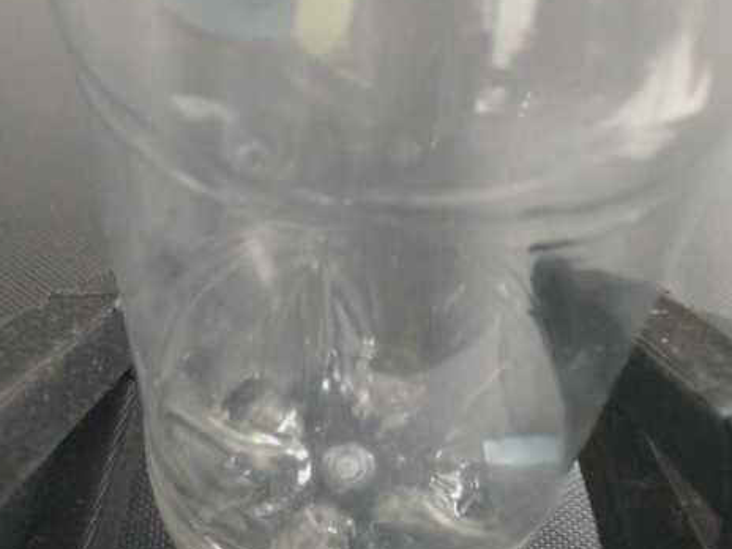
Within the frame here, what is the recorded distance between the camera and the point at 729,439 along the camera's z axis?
84mm

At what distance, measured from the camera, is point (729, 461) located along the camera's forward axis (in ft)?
0.276

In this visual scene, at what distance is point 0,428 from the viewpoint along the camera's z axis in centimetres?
8.7

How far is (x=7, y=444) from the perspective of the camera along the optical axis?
89 millimetres

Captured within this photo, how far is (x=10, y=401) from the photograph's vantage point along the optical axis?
89 millimetres

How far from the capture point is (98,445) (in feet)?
0.403

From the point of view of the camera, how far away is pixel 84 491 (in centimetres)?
12.0
